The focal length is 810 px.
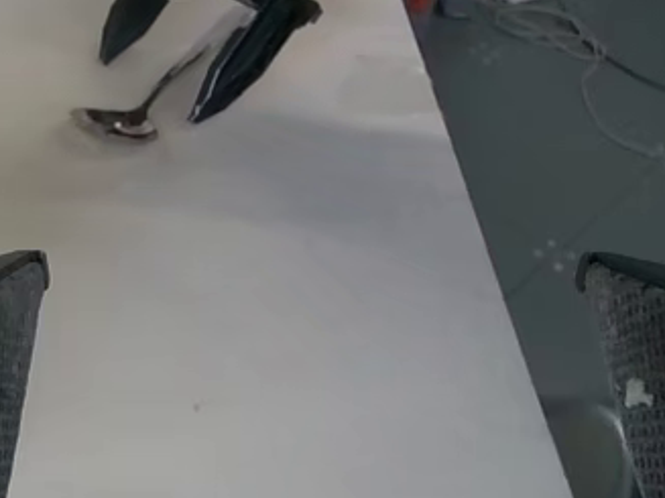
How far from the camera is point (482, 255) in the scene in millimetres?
384

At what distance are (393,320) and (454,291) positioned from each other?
0.117ft

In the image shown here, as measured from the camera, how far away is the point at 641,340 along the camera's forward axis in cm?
9.4

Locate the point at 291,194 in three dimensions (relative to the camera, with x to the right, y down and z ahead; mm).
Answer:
(-20, -27, 385)

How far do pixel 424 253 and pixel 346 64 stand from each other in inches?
5.86

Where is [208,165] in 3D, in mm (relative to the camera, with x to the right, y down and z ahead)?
(-61, -41, 387)

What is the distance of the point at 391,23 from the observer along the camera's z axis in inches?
20.29

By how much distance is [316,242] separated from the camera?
366mm

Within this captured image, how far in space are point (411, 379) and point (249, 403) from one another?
0.067 m

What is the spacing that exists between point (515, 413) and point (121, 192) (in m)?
0.194

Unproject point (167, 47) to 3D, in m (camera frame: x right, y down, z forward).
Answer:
(-0.093, -0.115, 0.445)

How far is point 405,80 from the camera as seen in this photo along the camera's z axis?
0.472 metres

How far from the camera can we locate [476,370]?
1.101ft

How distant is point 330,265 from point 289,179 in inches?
2.20

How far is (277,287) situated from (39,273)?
245 millimetres

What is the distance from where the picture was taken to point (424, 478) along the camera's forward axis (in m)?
0.296

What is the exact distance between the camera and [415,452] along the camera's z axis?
30.2 cm

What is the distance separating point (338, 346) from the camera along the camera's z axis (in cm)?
32.8
